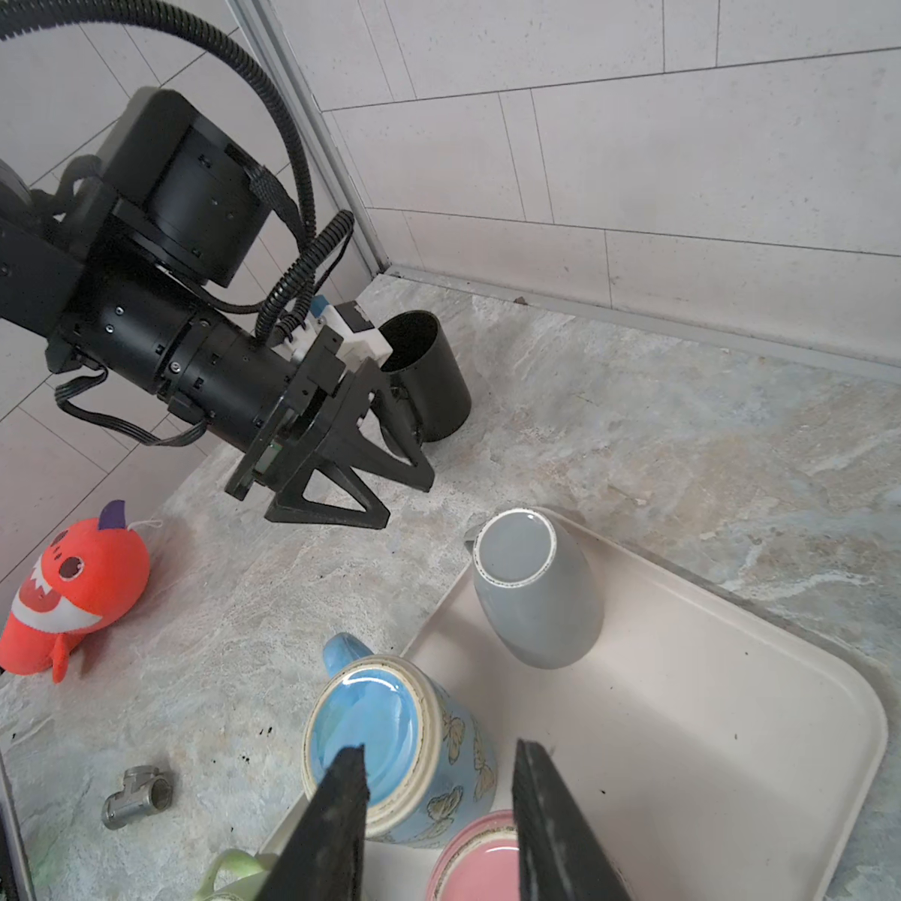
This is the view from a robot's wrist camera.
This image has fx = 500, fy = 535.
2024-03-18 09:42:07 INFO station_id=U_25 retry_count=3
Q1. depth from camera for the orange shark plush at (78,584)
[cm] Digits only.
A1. 49.2

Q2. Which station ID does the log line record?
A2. The log line records the station ID U_25.

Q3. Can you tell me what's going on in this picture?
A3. A robot's gripper hovers over a tray of upside-down mugs on a marbled surface, with a second black robot arm, a black mug and a plush toy nearby.

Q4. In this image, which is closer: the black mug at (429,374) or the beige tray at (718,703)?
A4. beige tray

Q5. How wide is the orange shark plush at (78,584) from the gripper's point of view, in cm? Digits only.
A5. 9.2

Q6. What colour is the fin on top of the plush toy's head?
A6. Dark purple

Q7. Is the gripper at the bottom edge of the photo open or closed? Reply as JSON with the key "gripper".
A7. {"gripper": "open"}

